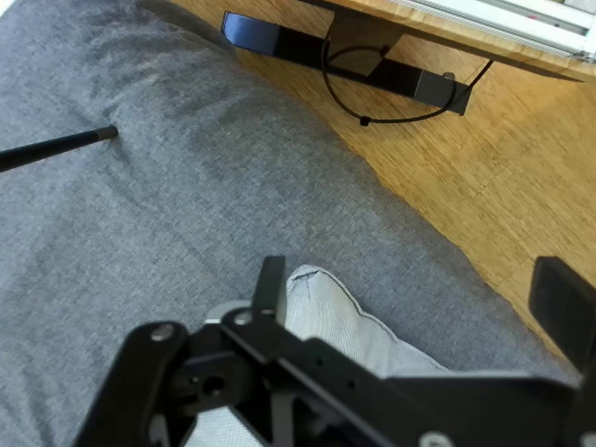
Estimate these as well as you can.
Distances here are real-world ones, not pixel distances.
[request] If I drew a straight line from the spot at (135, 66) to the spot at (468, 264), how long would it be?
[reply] They're about 69.0cm apart.
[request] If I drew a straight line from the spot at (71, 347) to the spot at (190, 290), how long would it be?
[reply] They're about 26.0cm apart.
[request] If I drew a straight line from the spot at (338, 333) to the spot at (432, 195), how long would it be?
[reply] They're about 64.8cm apart.
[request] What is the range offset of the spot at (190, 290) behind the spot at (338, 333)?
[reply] 17.4cm.
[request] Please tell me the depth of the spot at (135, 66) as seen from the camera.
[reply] Maybe 76.0cm.
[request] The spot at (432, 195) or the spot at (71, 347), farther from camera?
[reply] I'd go with the spot at (432, 195).
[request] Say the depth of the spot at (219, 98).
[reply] It's 77.3cm away.
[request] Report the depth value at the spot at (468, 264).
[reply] 86.4cm or so.
